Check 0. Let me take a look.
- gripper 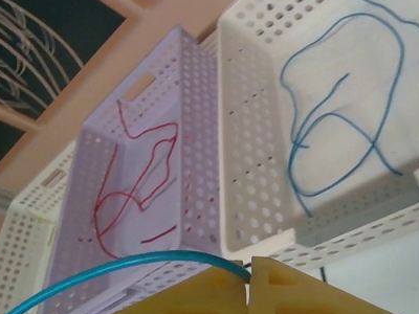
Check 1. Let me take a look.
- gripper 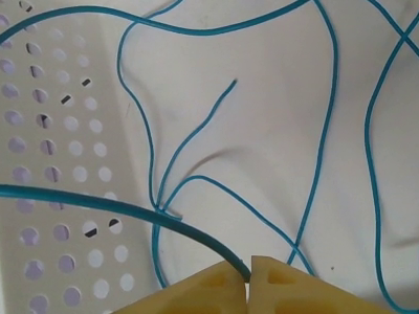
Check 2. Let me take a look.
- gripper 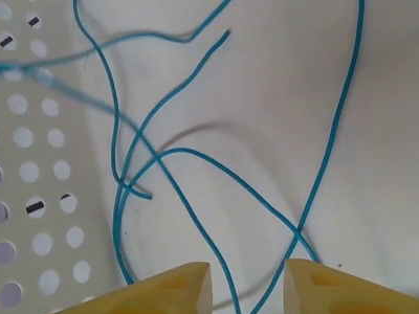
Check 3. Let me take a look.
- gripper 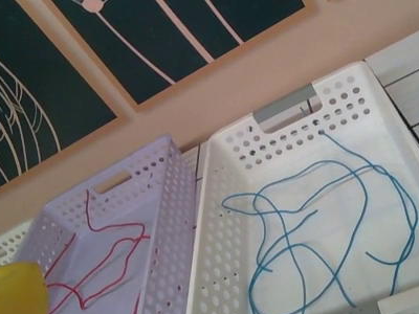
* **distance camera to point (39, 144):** 73.7cm.
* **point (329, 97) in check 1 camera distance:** 17.7cm.
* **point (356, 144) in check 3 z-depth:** 47.4cm.
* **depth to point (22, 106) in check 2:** 18.0cm.
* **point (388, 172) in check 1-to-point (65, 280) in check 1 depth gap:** 3.6cm.
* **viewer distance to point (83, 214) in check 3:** 68.3cm.
